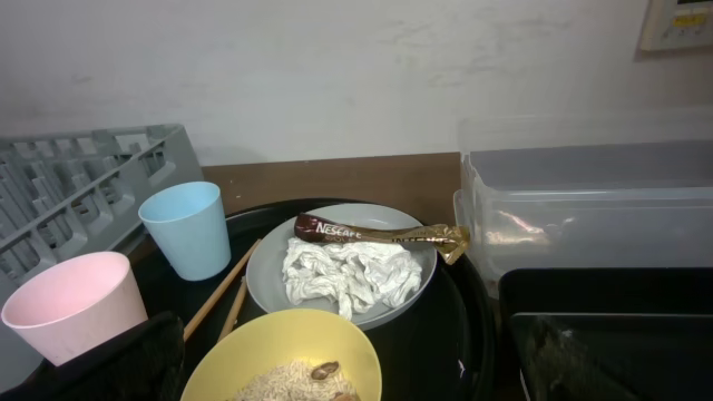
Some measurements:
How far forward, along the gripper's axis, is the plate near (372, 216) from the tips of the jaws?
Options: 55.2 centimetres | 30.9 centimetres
30.9 centimetres
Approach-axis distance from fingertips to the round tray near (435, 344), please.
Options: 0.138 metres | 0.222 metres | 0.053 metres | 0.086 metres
0.138 metres
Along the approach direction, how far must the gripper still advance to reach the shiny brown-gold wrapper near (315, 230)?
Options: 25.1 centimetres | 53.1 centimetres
25.1 centimetres
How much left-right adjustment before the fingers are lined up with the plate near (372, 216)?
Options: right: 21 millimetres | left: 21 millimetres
right: 21 millimetres
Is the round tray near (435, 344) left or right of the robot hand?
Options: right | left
right
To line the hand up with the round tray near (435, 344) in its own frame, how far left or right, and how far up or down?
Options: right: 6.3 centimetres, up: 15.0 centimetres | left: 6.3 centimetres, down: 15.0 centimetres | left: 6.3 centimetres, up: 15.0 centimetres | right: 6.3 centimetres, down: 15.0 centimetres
right: 6.3 centimetres, down: 15.0 centimetres
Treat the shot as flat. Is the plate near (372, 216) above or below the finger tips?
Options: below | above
above
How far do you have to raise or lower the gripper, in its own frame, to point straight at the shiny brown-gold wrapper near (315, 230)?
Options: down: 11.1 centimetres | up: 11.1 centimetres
down: 11.1 centimetres
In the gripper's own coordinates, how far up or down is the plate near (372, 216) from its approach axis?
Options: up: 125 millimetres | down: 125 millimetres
down: 125 millimetres
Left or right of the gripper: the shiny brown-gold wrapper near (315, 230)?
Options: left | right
left
